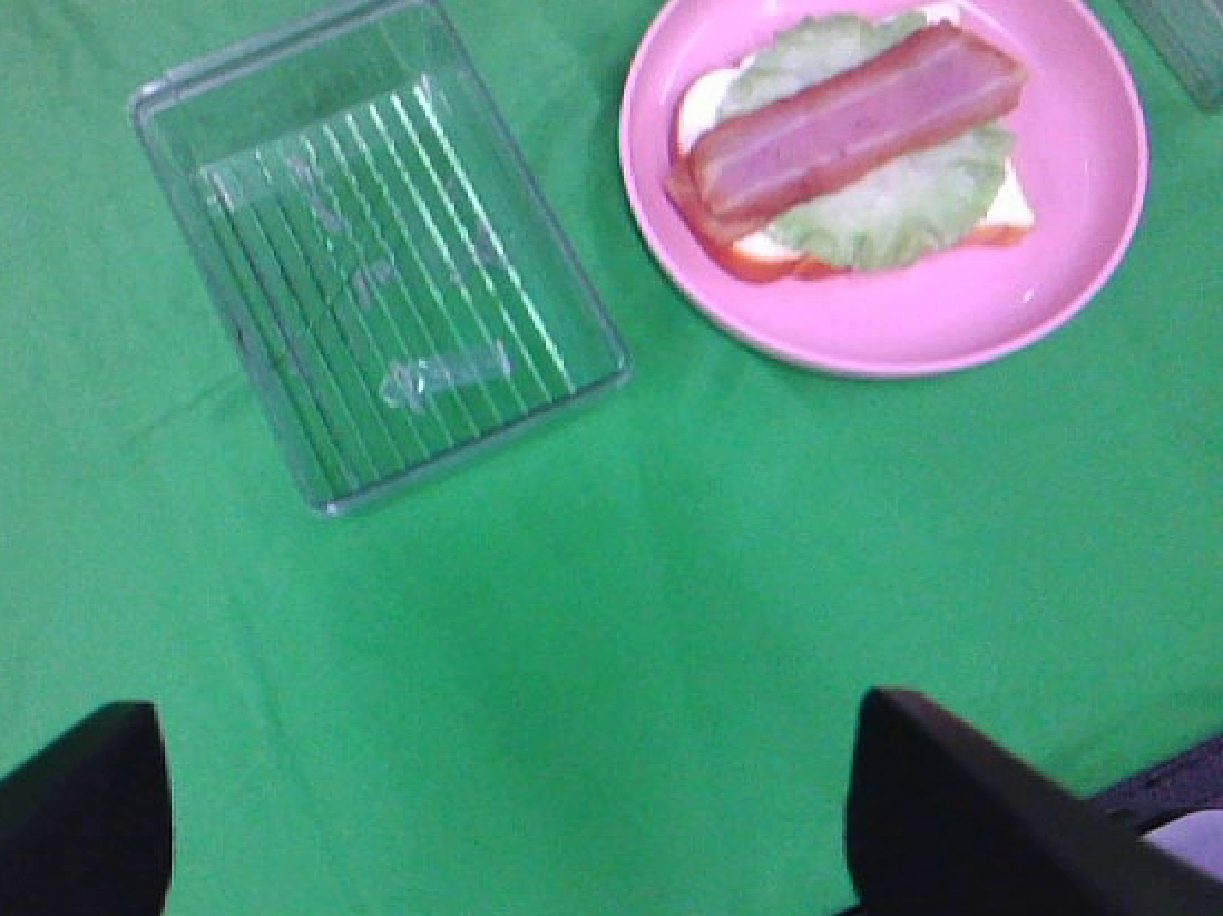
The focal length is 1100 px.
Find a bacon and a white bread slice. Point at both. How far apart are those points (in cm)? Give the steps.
Bacon: at (780, 154), depth ≈ 44.2 cm
White bread slice: at (760, 259), depth ≈ 44.7 cm
Offset across the image ≈ 4.1 cm
Depth offset = 44.7 - 44.2 = 0.5 cm
Total distance = sqrt(offset across the image^2 + depth offset^2) = sqrt(4.1^2 + 0.5^2) = 4.1 cm
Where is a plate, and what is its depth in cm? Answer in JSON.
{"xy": [952, 310], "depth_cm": 45.7}
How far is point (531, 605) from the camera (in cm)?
43.7
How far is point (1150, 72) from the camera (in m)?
0.486
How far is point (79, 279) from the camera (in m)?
0.473
